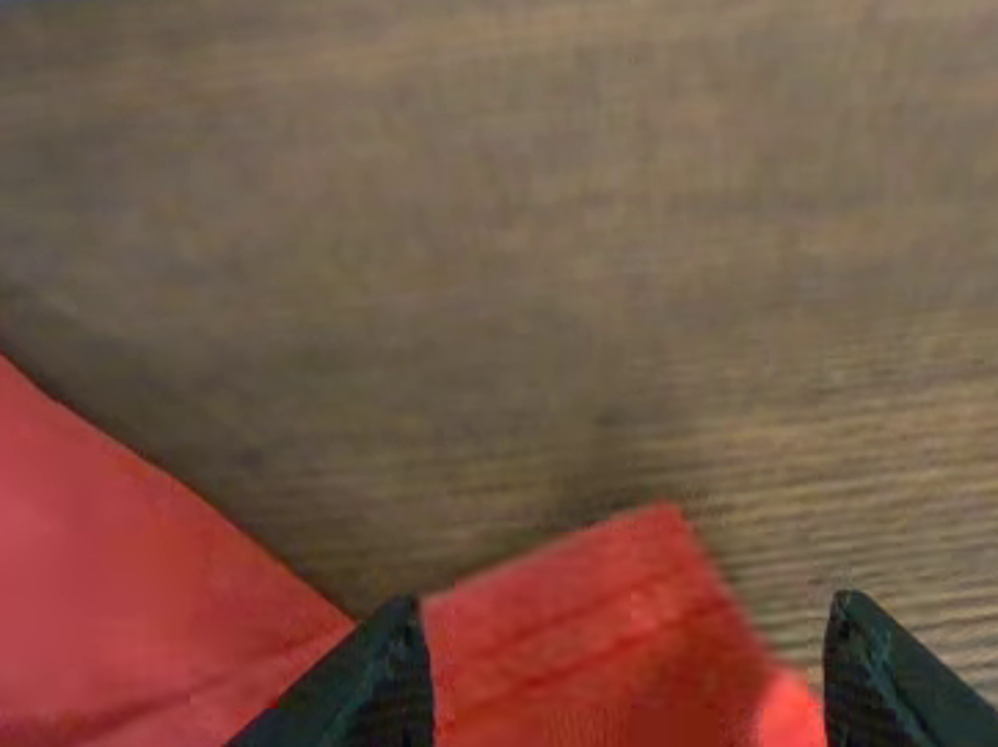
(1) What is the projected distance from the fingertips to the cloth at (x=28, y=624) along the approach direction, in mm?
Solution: 10
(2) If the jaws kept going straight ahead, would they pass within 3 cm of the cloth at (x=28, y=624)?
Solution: nope
